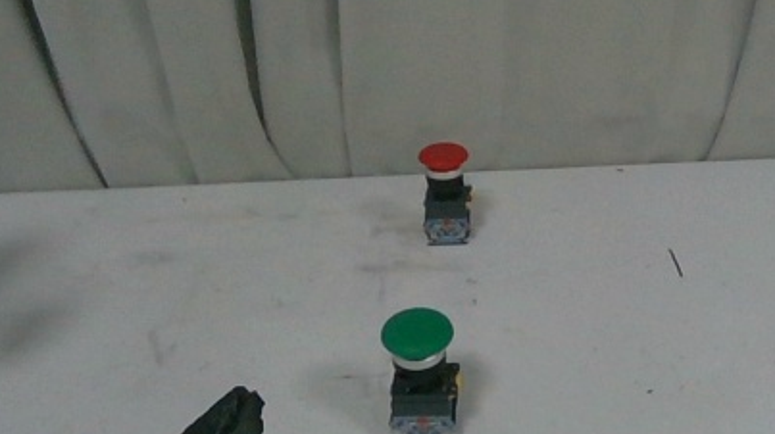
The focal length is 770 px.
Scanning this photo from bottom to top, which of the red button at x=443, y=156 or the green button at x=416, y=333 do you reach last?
the red button
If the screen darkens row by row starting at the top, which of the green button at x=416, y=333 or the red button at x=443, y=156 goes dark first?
the red button
